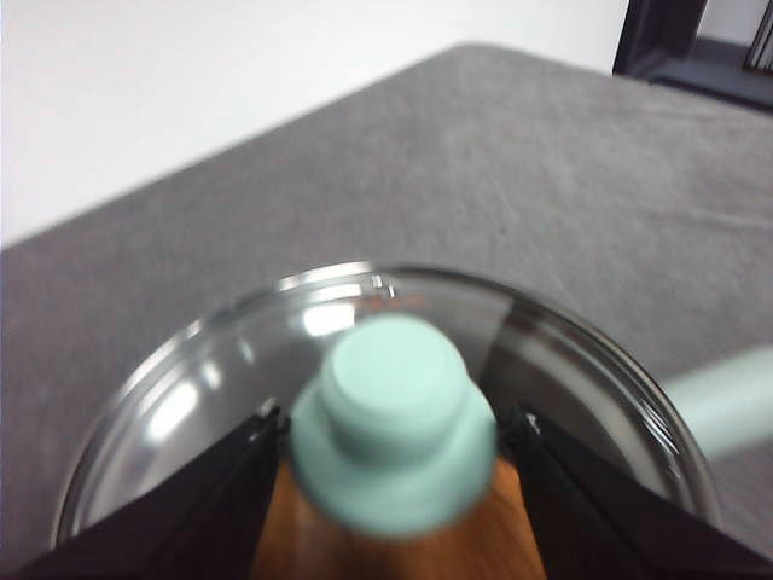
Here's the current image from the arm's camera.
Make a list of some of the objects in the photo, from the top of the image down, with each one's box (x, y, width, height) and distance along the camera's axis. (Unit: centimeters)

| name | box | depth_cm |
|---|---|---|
| metal bowl | [53, 262, 667, 282] | 19.6 |
| mint green plastic object | [290, 314, 205, 224] | 10.5 |

